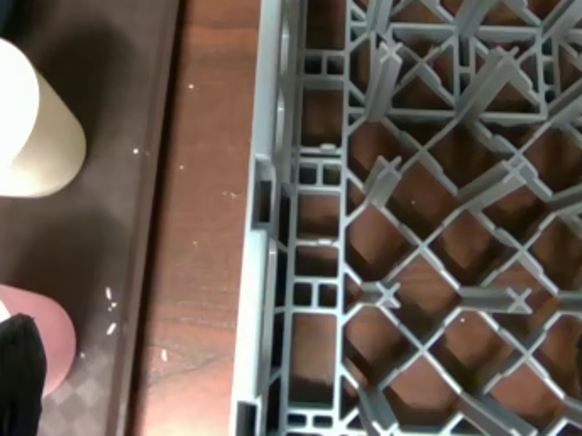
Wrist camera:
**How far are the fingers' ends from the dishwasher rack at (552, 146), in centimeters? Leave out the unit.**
27.5

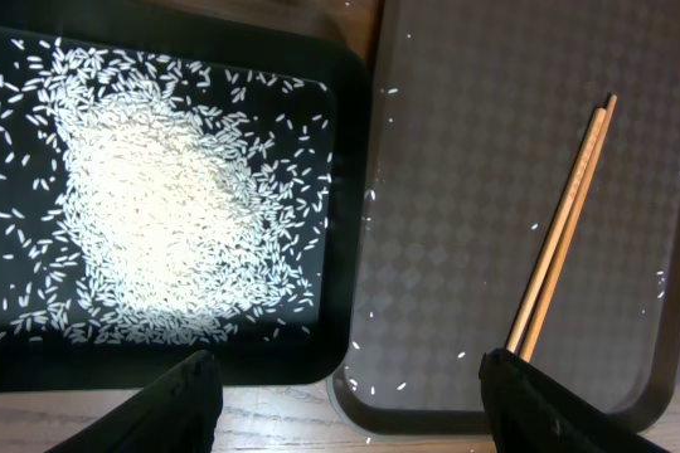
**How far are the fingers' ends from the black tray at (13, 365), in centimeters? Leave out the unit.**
20.6

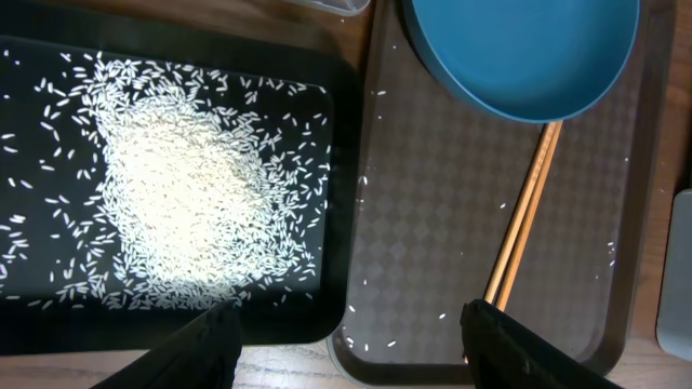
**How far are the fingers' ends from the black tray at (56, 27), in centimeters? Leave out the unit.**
23.7

